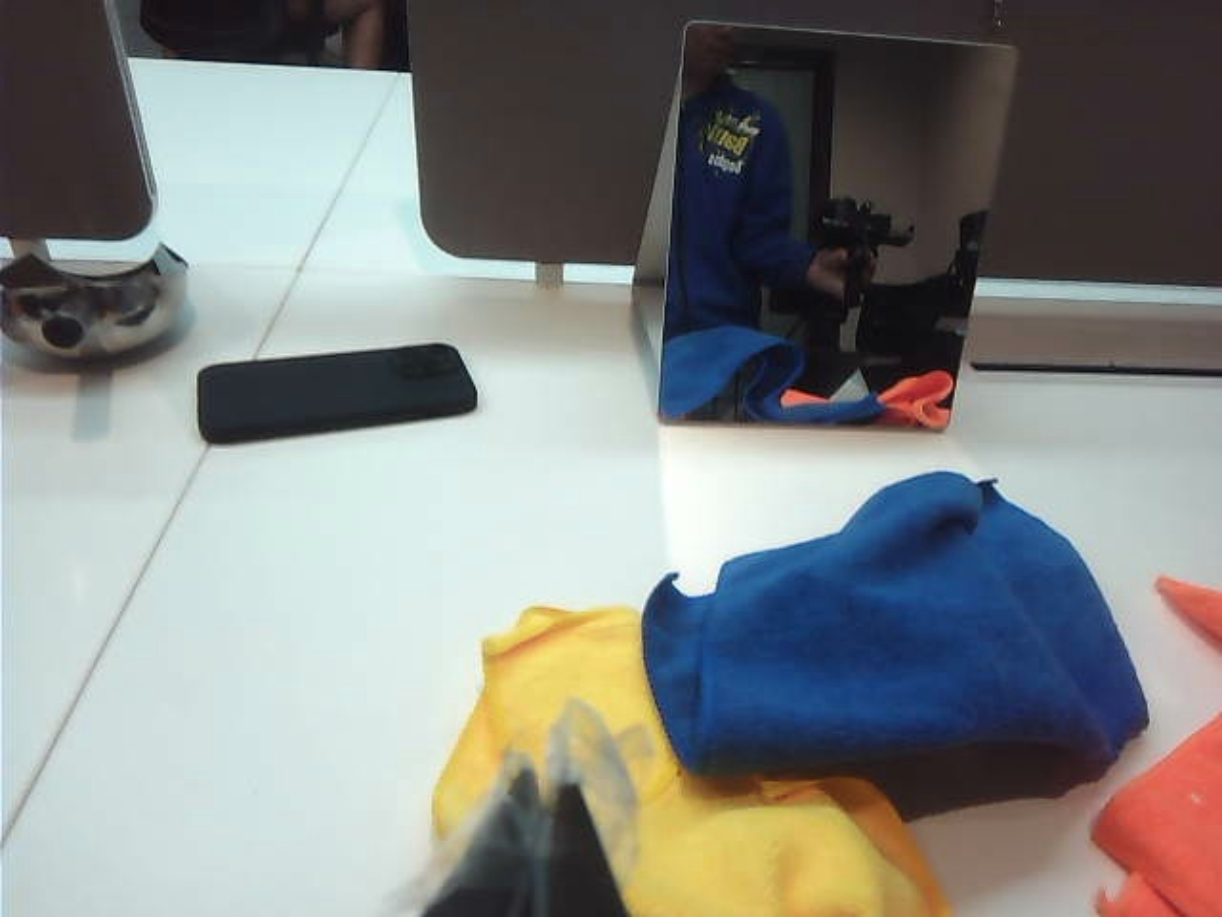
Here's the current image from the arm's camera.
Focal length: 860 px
First claim: the black phone is nearer the camera than the blue rag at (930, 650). Second claim: the blue rag is nearer the camera than the black phone. Which is false, the first claim or the second claim?
Options: the second claim | the first claim
the first claim

Is pulling the blue rag to the right in the photo a way to move it away from the black phone?
Options: no | yes
yes

A sideways reach starts at the blue rag and ends at the black phone. Which image direction is that, left or right?
Options: left | right
left

Suppose both were swapped for identical balls at the same spots. Which ball would appear larger, the black phone or the blue rag?
Options: the black phone | the blue rag
the blue rag

